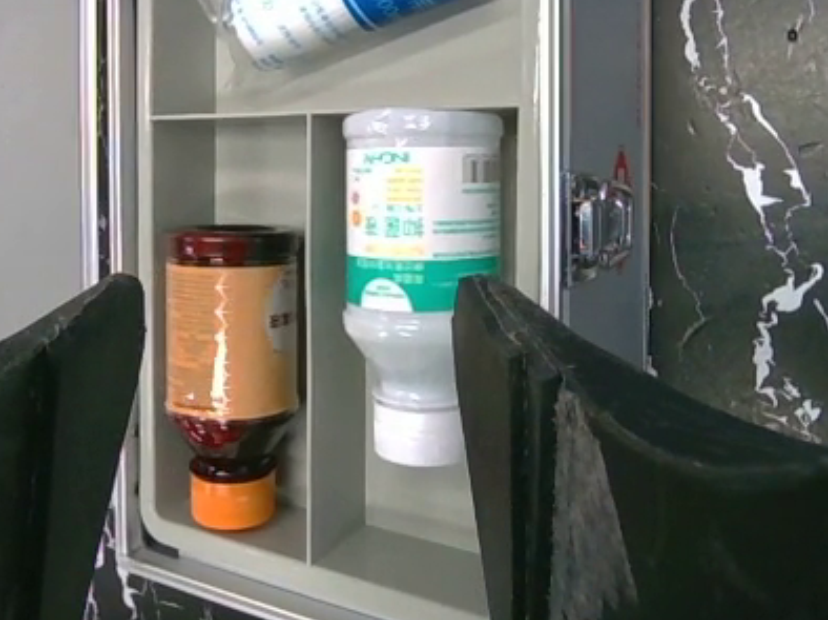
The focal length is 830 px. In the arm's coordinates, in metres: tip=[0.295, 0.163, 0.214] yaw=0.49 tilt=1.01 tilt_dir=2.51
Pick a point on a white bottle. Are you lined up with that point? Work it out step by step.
White bottle: at (421, 169)
Going straight down, the gripper lands at: (490, 256)
Gap right in the image ≈ -0.016 m
Gap up in the image ≈ 0.023 m
Image right, in the arm's axes = (cos(yaw), sin(yaw)) = (cos(0.49), sin(0.49)) = (0.882, 0.471)
Image up, in the arm's axes = (-sin(yaw), cos(yaw)) = (-0.471, 0.882)
Move = gap right * image right + gap up * image up = -0.016 * (0.882, 0.471) + 0.023 * (-0.471, 0.882) = (-0.025, 0.013) m
New position = tip + move = (0.295, 0.163) + (-0.025, 0.013) = (0.270, 0.176) m
Distance to move = sqrt((-0.025)^2 + 0.013^2) = 0.028 m
Lined up (within 0.02 m)? 0.028 >= 0.02, so no
